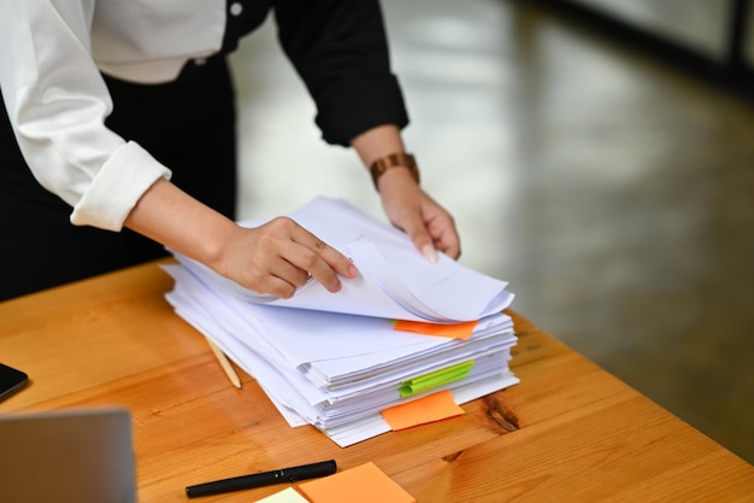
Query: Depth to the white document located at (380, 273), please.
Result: 1.5 m.
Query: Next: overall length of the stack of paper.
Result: My estimate is 0.3 m.
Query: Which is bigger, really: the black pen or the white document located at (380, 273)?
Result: In real life, the white document.
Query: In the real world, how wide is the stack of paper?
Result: About 0.2 m across.
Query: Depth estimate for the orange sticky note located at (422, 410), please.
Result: Depth: 1.5 m.
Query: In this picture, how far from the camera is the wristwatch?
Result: The camera is 1.8 m from the wristwatch.
